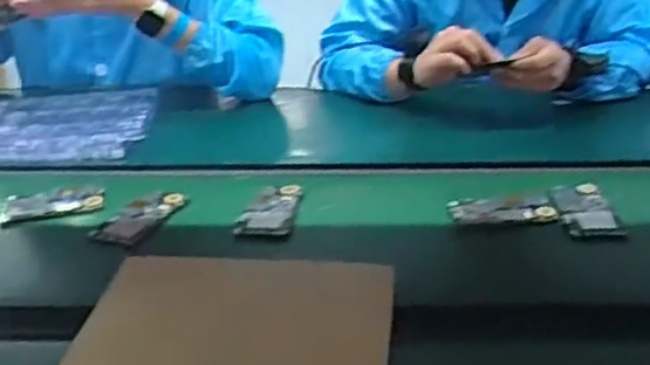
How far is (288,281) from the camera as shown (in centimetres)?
75.0

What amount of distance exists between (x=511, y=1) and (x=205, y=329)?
90.2 cm

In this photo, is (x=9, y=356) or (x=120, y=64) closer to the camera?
(x=9, y=356)

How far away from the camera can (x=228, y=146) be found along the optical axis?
1.465m

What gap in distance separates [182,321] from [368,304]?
0.567 ft

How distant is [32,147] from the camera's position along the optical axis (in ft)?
3.586

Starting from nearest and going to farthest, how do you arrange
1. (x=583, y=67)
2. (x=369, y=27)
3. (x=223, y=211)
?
(x=223, y=211) < (x=583, y=67) < (x=369, y=27)

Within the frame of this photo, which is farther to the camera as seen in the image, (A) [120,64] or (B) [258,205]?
(A) [120,64]

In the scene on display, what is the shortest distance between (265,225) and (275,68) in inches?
18.16

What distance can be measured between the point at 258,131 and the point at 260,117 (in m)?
0.028

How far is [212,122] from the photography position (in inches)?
58.20

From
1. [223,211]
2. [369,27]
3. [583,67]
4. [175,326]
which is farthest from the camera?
[369,27]

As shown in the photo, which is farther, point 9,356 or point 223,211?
point 223,211

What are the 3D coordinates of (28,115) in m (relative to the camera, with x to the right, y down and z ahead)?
(-0.476, -0.109, 1.232)

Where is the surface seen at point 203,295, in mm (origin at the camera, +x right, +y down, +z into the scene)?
(-116, 107, 728)

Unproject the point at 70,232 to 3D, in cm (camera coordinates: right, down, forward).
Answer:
(-31.2, 6.1, 94.6)

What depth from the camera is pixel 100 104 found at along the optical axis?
1231 millimetres

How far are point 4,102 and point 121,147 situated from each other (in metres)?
0.319

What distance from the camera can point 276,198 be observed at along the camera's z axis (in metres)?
0.967

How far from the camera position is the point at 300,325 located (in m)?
0.695

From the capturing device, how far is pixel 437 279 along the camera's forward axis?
114.8 centimetres

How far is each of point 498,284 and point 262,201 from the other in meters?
0.365

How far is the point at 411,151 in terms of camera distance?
1.466 metres
